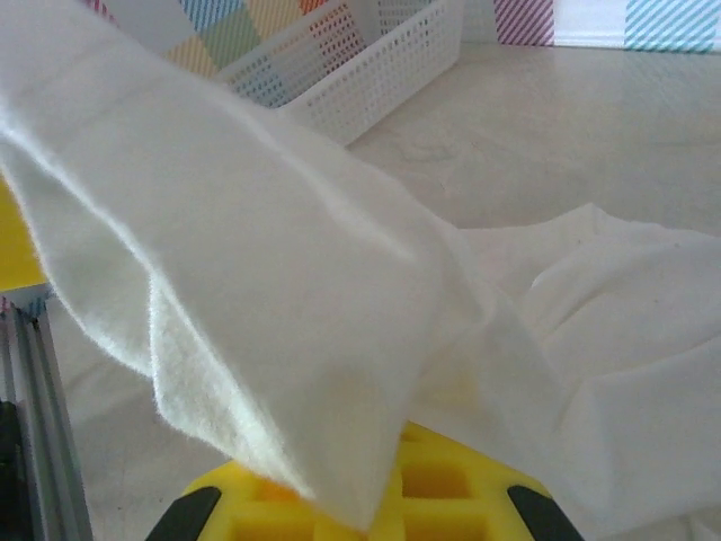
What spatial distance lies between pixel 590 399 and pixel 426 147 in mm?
364

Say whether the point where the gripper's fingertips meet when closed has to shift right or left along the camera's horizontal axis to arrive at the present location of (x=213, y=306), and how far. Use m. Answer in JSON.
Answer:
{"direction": "left", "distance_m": 0.020}

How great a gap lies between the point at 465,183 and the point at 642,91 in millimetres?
202

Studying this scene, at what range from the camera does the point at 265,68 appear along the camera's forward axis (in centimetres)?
67.2

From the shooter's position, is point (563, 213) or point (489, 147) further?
point (489, 147)

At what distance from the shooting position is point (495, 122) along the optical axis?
0.499 meters

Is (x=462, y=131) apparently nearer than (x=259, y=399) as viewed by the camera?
No

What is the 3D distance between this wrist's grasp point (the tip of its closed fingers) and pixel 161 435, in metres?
0.331

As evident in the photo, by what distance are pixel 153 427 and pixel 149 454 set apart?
0.024m

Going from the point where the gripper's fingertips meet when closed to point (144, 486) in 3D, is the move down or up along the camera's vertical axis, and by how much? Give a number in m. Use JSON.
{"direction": "down", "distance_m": 0.129}

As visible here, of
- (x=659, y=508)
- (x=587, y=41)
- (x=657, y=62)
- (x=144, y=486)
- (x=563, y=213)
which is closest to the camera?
(x=659, y=508)

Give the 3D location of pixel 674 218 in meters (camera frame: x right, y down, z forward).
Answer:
(0.240, -0.041, 0.330)

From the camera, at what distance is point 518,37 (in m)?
0.598

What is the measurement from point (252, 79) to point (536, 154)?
44.3 centimetres

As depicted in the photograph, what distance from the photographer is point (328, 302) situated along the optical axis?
65 mm

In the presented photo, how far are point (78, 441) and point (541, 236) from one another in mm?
442

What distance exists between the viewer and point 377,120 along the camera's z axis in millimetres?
579

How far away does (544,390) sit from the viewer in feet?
0.718

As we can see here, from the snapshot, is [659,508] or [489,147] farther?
[489,147]

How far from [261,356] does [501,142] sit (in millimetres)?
468

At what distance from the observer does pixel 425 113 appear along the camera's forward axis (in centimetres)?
56.6

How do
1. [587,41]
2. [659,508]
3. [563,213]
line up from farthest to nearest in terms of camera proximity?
[587,41], [563,213], [659,508]

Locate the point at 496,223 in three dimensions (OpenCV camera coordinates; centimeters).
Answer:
(12.5, -4.3, 39.2)

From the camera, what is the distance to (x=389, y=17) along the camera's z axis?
0.705 m

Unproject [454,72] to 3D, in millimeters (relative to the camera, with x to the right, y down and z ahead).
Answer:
(139, -279, 616)

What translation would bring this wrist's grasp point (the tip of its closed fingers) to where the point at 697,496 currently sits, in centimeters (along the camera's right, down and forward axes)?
(15.6, 6.8, 10.9)

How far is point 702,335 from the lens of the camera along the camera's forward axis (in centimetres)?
23.0
